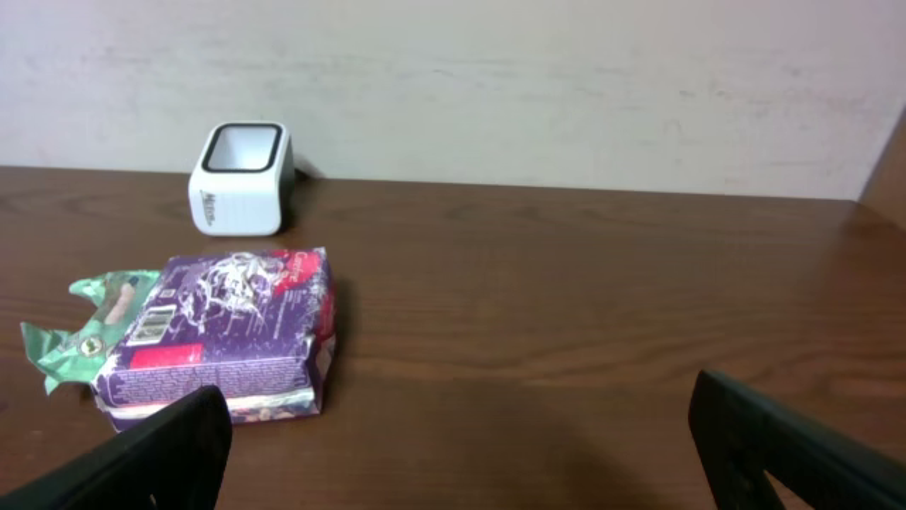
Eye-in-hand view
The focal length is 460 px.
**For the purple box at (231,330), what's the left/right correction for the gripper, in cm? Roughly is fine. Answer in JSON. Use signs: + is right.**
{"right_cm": -13}

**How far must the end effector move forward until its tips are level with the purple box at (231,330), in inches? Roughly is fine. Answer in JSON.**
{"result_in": 6}

